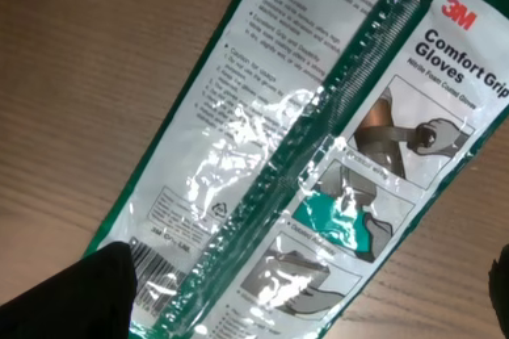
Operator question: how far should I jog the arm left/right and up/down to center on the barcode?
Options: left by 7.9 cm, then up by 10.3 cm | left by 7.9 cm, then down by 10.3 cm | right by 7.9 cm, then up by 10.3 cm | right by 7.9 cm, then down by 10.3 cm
left by 7.9 cm, then down by 10.3 cm
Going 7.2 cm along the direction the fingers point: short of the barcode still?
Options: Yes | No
Yes
